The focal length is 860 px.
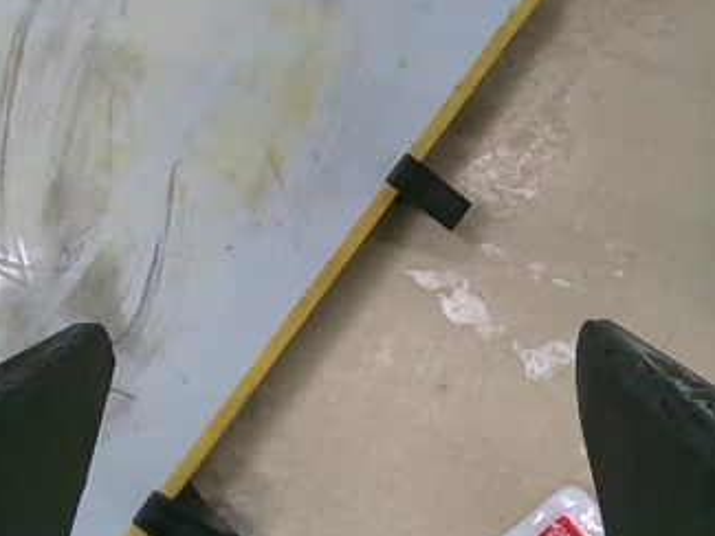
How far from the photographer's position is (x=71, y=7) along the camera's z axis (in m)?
0.282

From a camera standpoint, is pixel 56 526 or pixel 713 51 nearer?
pixel 56 526

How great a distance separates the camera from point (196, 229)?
0.302 m

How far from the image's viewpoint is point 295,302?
313mm

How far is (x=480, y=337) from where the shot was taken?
12.60 inches

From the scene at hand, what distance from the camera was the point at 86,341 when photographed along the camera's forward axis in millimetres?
139

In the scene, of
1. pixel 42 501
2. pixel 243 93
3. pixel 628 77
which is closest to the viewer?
pixel 42 501

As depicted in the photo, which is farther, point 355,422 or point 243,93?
point 355,422

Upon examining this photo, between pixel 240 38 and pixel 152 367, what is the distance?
0.119m

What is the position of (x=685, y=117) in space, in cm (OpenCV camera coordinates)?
(12.4, -5.7, 31.5)

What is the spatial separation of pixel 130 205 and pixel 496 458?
156mm

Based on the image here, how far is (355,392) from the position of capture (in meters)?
0.329

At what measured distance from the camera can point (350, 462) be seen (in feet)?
1.063

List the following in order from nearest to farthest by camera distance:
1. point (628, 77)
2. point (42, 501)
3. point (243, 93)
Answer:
1. point (42, 501)
2. point (243, 93)
3. point (628, 77)

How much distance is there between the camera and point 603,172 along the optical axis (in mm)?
320

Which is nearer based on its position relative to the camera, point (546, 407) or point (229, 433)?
point (546, 407)

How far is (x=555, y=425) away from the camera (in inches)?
12.06

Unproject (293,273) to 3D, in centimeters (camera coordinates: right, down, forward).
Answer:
(-2.3, 0.2, 31.1)

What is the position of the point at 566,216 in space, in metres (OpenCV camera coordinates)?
(0.079, -0.020, 0.320)

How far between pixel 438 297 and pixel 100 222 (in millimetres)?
126

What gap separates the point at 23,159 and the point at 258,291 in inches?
3.59

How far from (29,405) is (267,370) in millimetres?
200

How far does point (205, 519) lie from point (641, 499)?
223 millimetres
